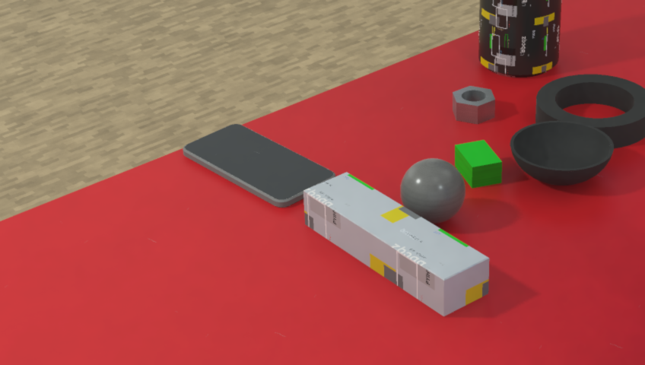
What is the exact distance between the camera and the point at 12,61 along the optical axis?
3.179 meters

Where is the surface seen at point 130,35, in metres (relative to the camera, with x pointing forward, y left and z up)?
(3.277, 0.431, 0.330)

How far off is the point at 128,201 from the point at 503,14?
1.419ft

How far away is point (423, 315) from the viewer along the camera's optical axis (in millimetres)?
1161

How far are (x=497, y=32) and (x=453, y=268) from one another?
414 mm

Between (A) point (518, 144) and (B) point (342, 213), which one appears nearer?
(B) point (342, 213)

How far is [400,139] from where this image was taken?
1411 mm

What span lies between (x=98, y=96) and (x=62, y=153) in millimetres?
241

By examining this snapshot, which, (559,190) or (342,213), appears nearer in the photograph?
(342,213)

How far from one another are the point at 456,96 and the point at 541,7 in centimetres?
13.1

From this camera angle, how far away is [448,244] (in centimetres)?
118.2

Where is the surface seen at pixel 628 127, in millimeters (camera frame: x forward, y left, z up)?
(1373, -288, 52)

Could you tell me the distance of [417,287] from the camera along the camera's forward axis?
3.850 feet

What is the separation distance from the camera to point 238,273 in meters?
1.222

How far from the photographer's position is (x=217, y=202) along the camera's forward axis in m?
1.322

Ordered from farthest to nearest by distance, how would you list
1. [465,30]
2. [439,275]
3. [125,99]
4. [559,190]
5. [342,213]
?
[465,30] → [125,99] → [559,190] → [342,213] → [439,275]

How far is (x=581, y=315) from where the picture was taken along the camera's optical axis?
45.36 inches

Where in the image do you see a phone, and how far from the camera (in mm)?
(257,164), 1363 mm

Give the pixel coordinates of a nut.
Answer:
(473,105)
